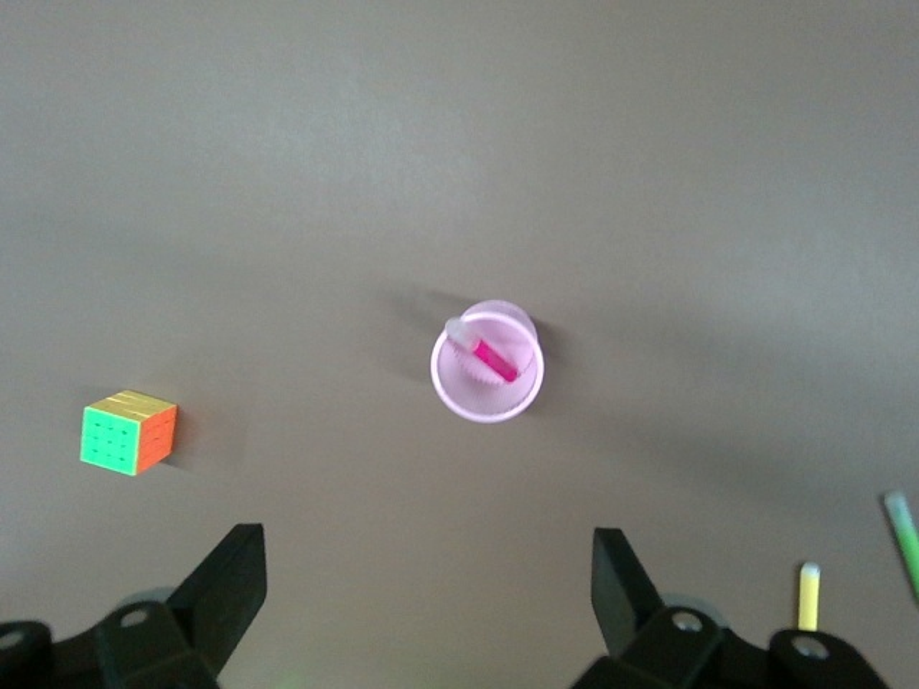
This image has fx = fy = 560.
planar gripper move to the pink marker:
Right 1 cm, up 5 cm
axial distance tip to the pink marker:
27 cm
